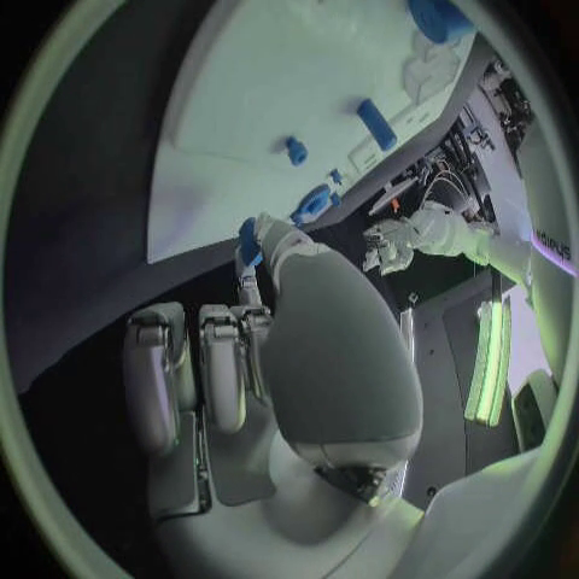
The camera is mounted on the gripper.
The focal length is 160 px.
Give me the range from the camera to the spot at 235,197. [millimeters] 140 mm
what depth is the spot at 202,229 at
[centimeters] 15.1 cm
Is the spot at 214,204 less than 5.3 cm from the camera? no
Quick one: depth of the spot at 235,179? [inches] 4.6 in
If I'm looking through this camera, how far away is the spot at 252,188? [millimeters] 145 mm
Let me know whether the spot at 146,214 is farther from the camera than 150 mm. no
